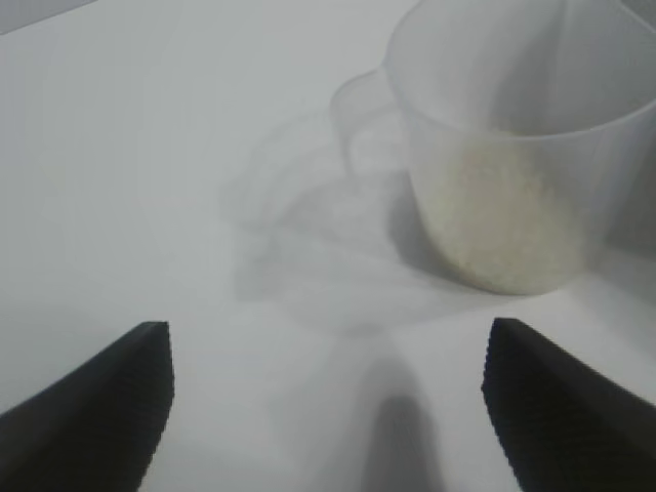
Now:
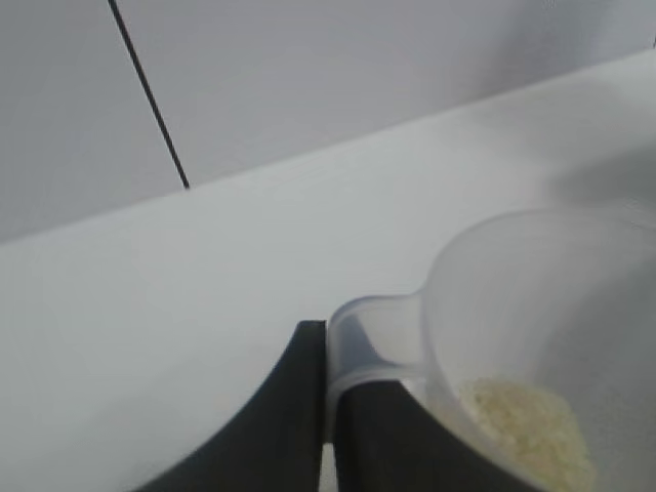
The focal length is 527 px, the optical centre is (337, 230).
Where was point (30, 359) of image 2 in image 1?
[46, 109]
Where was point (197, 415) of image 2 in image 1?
[193, 137]
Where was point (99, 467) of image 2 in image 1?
[114, 178]
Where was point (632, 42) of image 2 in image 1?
out of view
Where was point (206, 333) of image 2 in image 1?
[200, 78]
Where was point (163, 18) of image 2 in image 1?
out of view
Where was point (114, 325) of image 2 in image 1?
[117, 78]
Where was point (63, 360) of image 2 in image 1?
[75, 107]
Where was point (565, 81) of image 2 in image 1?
out of view
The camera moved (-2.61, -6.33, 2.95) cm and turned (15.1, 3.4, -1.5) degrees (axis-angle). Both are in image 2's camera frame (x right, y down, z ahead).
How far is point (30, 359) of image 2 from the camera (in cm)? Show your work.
Match in image 1: (46, 109)
Lens distortion: small
Without the rotation = (46, 109) rotated by (-15.1, -3.4, 1.5) degrees = (14, 240)
Parallax in y = 240 - 359 = -119 px
Pixels from centre = 240 - 230 = 10 px
Depth = (focal length * move down - pixels from centre * move ahead) / parallax = (527 * (-6.33) - 10 * 2.95) / (-119) = (-3335.91 - 29.5) / (-119) = -3365.41 / (-119) = 28.3 cm
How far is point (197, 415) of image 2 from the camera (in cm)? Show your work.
Match in image 1: (193, 137)
Lens distortion: small
Without the rotation = (193, 137) rotated by (-15.1, -3.4, 1.5) degrees = (161, 272)
Parallax in y = 272 - 415 = -143 px
Pixels from centre = 272 - 230 = 42 px
Depth = (focal length * move down - pixels from centre * move ahead) / parallax = (527 * (-6.33) - 42 * 2.95) / (-143) = (-3335.91 - 123.9) / (-143) = -3459.81 / (-143) = 24.2 cm
